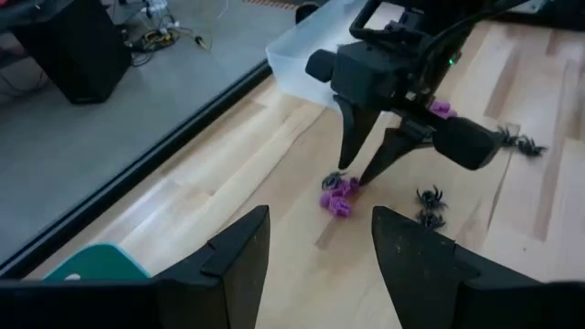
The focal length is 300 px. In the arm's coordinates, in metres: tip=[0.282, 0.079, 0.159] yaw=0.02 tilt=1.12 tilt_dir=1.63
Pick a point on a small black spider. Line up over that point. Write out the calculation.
Small black spider: at (430, 199)
Spot straight below the gripper: below the image
Error right in the image ≈ 0.113 m
Error up in the image ≈ 0.122 m
Image right, in the arm's axes = (cos(yaw), sin(yaw)) = (cos(0.02), sin(0.02)) = (1.000, 0.020)
Image up, in the arm's axes = (-sin(yaw), cos(yaw)) = (-0.020, 1.000)
Move = error right × image right + error up × image up = 0.113 × (1.000, 0.020) + 0.122 × (-0.020, 1.000) = (0.111, 0.124) m
New position = tip + move = (0.282, 0.079) + (0.111, 0.124) = (0.393, 0.203) m
Length of the move = √(0.111² + 0.124²) = 0.166 m
Already lined up (within 0.02 m)? 0.166 ≥ 0.02, so no
